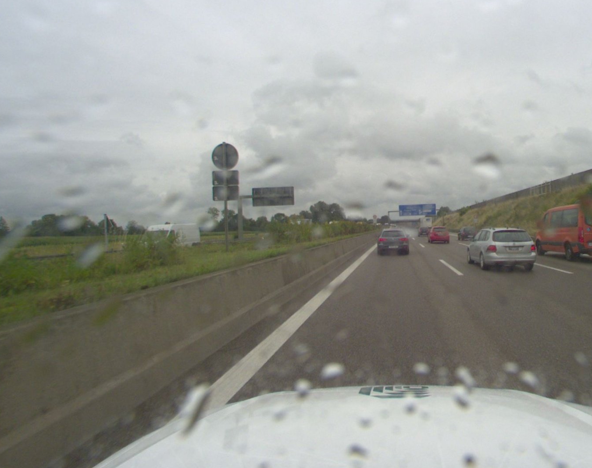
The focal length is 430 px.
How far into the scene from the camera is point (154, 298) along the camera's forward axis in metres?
4.68

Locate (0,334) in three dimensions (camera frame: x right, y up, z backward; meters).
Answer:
(-1.73, -0.60, -3.07)

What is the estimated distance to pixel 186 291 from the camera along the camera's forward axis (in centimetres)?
534

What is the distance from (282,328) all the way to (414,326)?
1997mm

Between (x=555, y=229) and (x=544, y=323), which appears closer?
(x=544, y=323)

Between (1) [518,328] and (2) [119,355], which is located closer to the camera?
(2) [119,355]

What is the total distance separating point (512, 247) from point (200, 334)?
9.65m

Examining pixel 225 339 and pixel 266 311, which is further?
pixel 266 311

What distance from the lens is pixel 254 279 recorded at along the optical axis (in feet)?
24.9

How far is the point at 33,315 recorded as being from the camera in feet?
12.1

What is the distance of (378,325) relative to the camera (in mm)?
6428

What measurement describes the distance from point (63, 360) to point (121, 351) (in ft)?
2.02

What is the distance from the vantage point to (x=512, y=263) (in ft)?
37.6

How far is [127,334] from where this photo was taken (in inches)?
167

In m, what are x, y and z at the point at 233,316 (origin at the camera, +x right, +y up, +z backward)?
(-0.80, -1.16, -6.41)

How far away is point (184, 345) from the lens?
502 cm

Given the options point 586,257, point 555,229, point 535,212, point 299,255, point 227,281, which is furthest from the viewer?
point 535,212

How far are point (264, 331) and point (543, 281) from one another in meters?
7.80

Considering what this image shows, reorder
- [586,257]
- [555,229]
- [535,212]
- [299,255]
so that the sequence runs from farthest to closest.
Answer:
[535,212] > [555,229] > [586,257] > [299,255]

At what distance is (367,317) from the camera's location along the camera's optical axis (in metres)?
7.08

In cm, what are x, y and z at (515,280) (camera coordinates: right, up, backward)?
(598, -127, -1059)

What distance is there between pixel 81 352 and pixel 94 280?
3.06m

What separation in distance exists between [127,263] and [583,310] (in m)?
7.71
